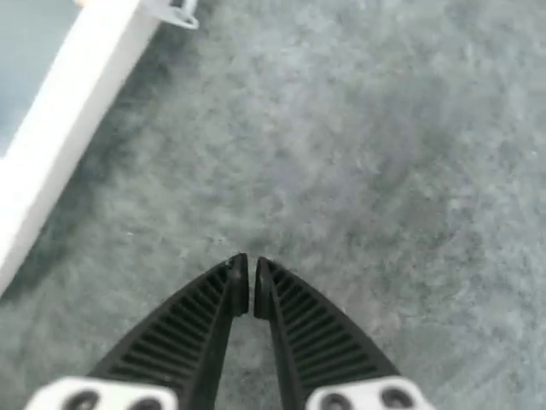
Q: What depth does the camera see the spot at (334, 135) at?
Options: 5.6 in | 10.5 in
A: 5.6 in
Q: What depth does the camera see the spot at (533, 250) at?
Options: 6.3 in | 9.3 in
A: 6.3 in
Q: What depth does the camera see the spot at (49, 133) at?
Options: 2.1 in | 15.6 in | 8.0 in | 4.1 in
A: 4.1 in
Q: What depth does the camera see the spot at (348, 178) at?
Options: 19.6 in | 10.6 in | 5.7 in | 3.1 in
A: 5.7 in
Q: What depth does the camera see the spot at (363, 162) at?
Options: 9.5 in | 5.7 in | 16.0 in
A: 5.7 in
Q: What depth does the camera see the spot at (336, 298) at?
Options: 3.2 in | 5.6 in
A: 5.6 in
